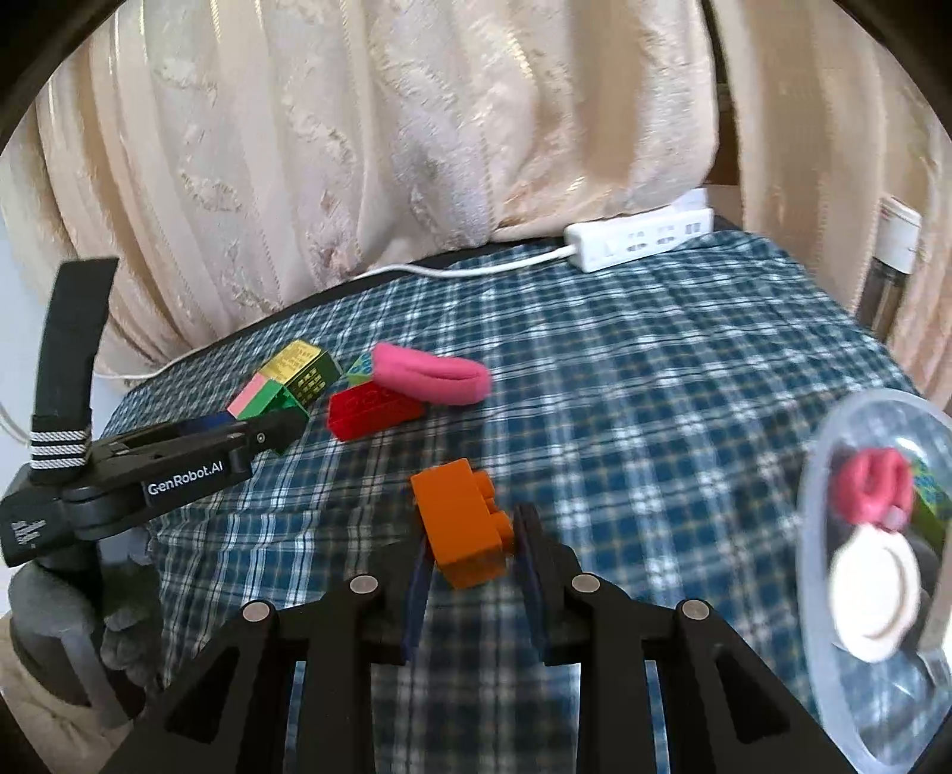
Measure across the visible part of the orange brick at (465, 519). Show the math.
True span ~ 4.0 cm
Edges: (447, 463), (486, 582)
Span in pixels = sqrt((486 - 447)**2 + (582 - 463)**2) = 125 px
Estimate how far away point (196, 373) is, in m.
0.43
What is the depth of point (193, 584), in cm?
18.3
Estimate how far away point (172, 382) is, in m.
0.45
